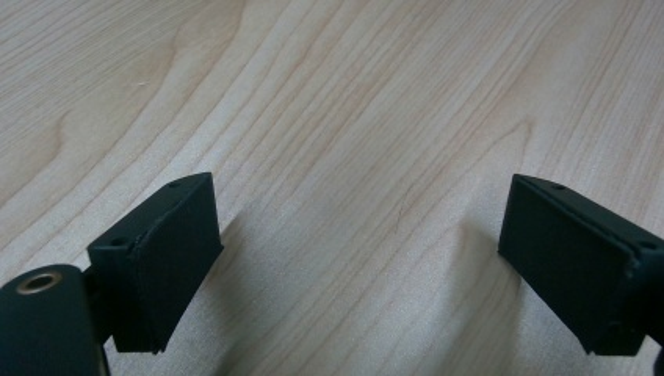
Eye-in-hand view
> What distance separates the point at (382,267) from the camera in mm?
100
> What is the true 3D distance from the point at (630,334) to the point at (35,206) in mm?
158
> between the point at (234,185) and the point at (630,334) which is further from camera
point at (234,185)
> Tell me which of the point at (329,69) and the point at (417,245) sits nearer to the lens.
point at (417,245)
> distance from camera to the point at (625,185) in mm?
111
> Quick one: depth of the point at (35,206) in mm?
107
